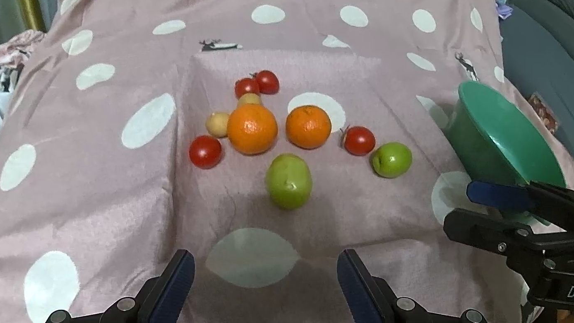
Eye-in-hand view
- If the green bowl @ x=479, y=135 slid sideways at a constant speed, which way, left or right, would get it out of the photo sooner?
A: right B: left
- A: right
- What sign is the green bowl @ x=479, y=135's horizontal offset from centre if rightward counts as positive, positive or negative?
A: positive B: negative
- A: positive
